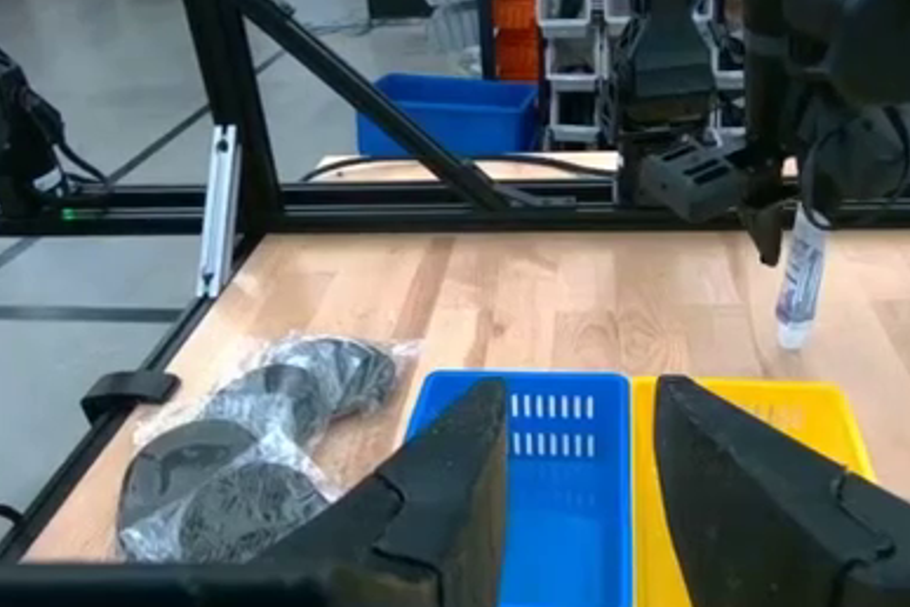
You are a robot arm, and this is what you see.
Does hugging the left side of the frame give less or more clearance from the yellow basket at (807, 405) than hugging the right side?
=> more
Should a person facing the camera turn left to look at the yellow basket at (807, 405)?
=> yes
